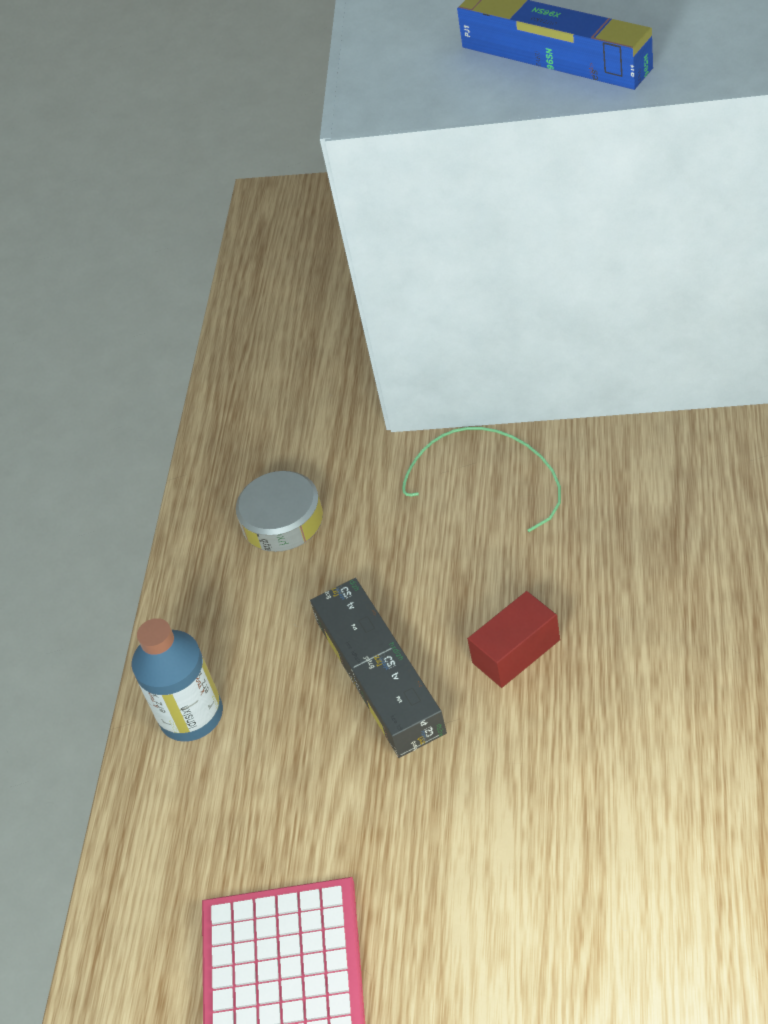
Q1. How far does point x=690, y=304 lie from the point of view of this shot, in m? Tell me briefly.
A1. The camera sees point x=690, y=304 at a depth of 1.53 meters.

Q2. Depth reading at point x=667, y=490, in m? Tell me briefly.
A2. The distance between the lens and point x=667, y=490 is 1.57 meters.

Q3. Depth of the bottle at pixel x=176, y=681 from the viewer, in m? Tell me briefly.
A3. In camera coordinates, the bottle at pixel x=176, y=681 has a depth of 1.40 meters.

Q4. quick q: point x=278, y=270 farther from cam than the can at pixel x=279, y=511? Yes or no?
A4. yes

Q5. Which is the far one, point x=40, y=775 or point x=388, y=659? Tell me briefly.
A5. Ranking point x=40, y=775 and point x=388, y=659 by depth, the farther comes out as point x=40, y=775.

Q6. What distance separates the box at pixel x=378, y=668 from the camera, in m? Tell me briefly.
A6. The box at pixel x=378, y=668 is at a depth of 1.44 meters.

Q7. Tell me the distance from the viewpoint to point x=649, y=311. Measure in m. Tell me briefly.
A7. Point x=649, y=311 lies at roughly 1.54 meters from the camera.

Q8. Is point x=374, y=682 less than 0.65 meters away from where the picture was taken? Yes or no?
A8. no

